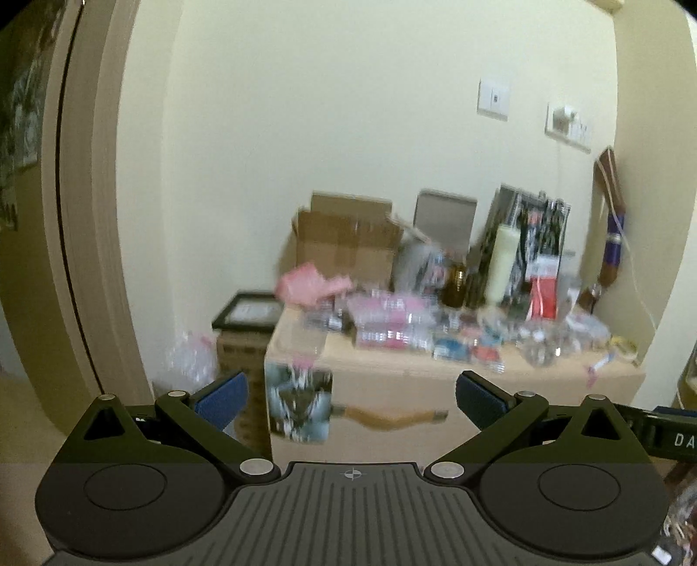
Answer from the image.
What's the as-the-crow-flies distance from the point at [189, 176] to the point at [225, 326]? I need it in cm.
I'd say 39.5 cm.
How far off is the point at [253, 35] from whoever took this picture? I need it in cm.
Approximately 55.7 cm.
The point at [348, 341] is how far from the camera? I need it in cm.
Looks like 50.0 cm.
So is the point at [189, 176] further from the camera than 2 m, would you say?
No.
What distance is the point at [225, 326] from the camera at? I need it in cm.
69.1 cm.
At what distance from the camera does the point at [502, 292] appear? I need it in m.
That's 0.634 m.
